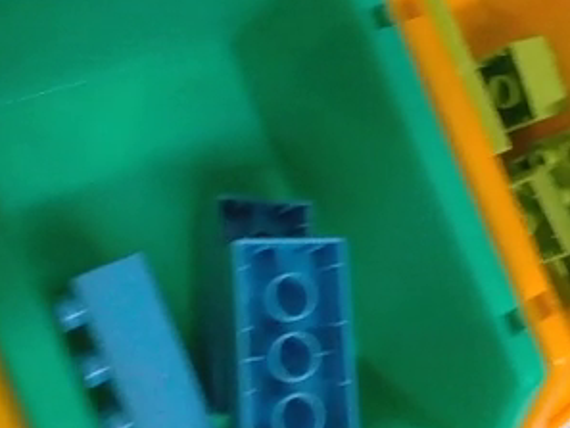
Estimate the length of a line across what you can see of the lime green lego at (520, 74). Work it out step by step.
Actual span ≈ 2.9 cm
Edges: (510, 47), (537, 119)
Apparent span = sqrt((537 - 510)^2 + (119 - 47)^2) = 77 px
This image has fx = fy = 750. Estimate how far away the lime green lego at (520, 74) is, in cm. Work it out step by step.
Distance = focal length * actual span / apparent span = 750 * 2.9 / 77 = 28.2 cm
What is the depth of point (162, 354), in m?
0.196
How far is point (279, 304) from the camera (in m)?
0.206
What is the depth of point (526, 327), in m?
0.200
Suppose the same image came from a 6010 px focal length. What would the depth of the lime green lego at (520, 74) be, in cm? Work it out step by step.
Distance = focal length * actual span / apparent span = 6010 * 2.9 / 77 = 226.4 cm
